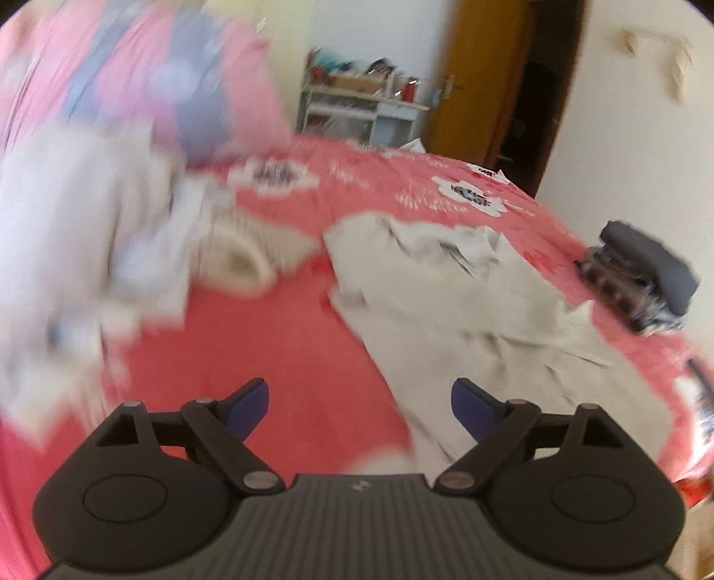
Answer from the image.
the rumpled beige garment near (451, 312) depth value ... 43 cm
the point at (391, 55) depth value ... 200 cm
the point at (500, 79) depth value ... 208 cm
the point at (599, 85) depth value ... 128 cm
